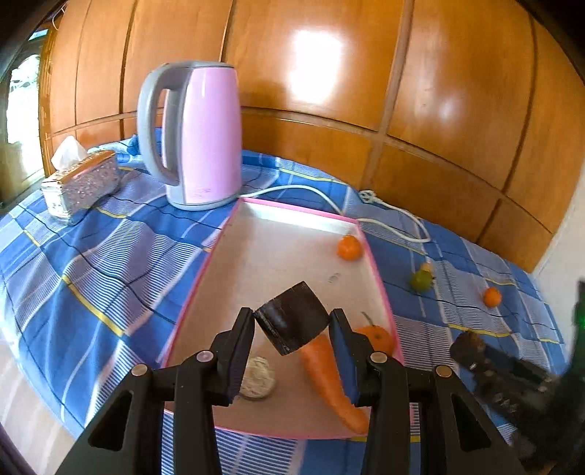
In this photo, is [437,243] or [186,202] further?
[437,243]

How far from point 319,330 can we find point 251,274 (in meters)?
0.158

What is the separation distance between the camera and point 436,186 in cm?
44.0

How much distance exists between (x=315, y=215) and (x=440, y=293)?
23.6 centimetres

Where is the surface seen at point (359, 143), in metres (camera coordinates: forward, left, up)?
(0.436, -0.154, 0.245)

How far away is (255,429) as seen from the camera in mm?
127

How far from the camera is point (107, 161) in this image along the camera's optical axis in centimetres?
32.4

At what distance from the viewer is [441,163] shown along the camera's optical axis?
40.4 cm

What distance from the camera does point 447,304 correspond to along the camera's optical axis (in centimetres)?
27.4

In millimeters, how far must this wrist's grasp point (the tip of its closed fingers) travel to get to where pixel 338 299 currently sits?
130

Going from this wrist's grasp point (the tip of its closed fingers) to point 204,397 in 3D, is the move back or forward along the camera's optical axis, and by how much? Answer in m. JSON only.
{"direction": "back", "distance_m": 0.075}

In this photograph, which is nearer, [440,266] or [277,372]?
[277,372]

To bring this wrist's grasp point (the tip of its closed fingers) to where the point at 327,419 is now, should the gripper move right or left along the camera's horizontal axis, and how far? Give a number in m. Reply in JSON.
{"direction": "right", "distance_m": 0.030}

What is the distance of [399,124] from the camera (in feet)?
1.256

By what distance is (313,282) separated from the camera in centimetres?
26.2

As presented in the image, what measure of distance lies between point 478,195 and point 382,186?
10.96 inches

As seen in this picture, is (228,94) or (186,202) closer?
(228,94)

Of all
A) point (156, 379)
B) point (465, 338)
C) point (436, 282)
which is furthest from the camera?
point (436, 282)

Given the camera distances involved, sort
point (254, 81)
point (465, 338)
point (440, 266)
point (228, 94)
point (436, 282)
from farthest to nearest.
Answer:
1. point (254, 81)
2. point (440, 266)
3. point (436, 282)
4. point (228, 94)
5. point (465, 338)

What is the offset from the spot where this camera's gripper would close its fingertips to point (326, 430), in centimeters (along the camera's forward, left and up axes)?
(0.2, -2.9, -10.2)

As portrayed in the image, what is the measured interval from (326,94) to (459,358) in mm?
503

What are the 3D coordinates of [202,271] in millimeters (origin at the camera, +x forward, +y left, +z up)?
(205, 84, -17)

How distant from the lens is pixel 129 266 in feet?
0.715

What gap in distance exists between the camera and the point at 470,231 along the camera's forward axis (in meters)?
0.474

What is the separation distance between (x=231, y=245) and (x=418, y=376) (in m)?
0.250

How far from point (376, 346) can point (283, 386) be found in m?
0.084

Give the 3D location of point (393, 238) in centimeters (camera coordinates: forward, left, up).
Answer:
(37.4, -18.8, 2.8)
